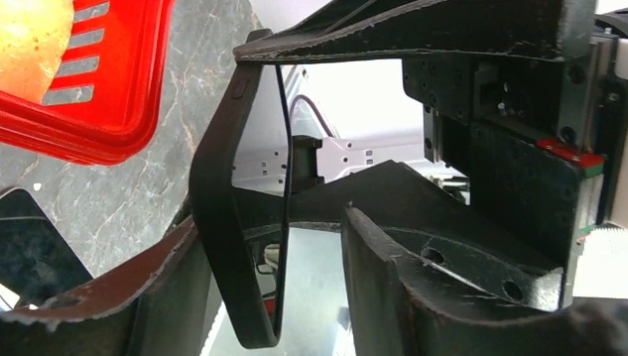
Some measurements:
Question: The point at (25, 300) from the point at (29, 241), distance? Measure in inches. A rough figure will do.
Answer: My estimate is 2 in.

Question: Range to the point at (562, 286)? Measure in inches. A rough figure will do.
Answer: Roughly 6 in.

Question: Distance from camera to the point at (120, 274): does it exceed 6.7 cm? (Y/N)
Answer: Y

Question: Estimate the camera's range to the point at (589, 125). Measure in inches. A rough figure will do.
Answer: The point at (589, 125) sits about 5 in away.

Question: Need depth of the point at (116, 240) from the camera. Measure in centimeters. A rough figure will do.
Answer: Around 44 cm.

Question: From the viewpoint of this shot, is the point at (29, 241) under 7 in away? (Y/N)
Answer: N

